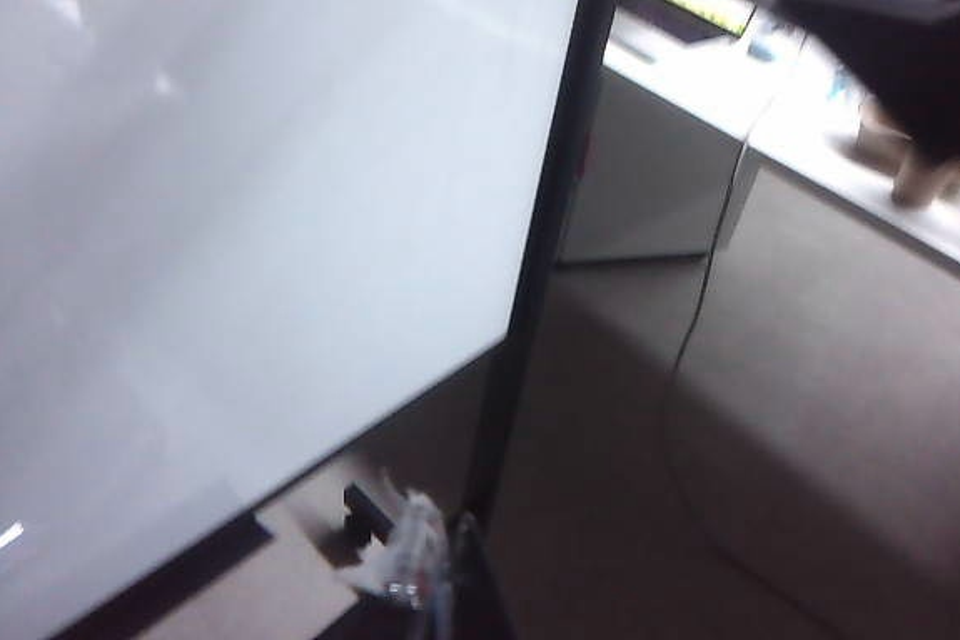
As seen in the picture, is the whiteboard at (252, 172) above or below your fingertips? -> In the picture, the whiteboard at (252, 172) is above the fingertips.
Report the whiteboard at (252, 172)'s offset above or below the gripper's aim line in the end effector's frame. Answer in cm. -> It's 10.1 cm down.
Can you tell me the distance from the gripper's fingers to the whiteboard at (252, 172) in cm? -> Something like 38.6 cm.
